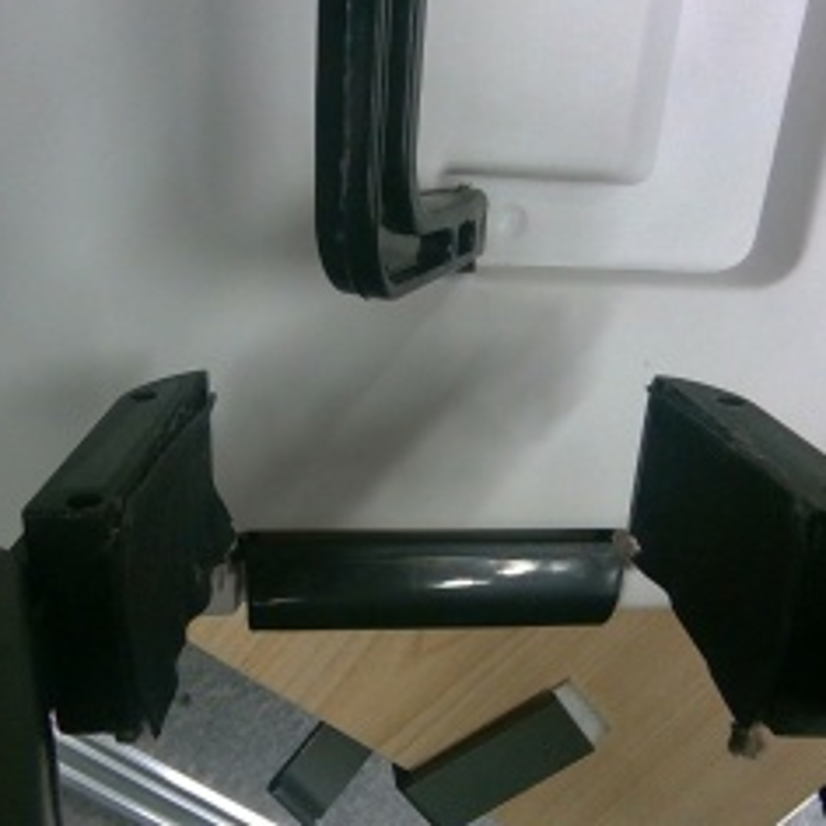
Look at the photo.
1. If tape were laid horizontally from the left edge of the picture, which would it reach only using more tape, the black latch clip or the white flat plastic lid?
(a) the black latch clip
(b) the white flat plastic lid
(a) the black latch clip
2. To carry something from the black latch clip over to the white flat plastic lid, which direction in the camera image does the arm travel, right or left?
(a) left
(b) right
(a) left
